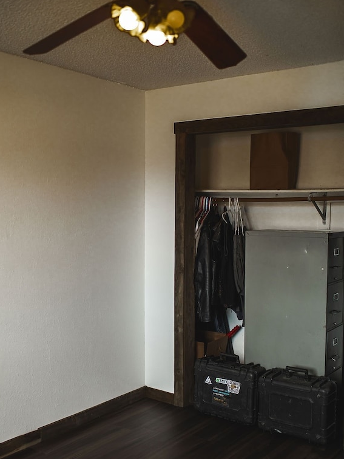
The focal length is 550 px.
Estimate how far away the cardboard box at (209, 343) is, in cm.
468.0
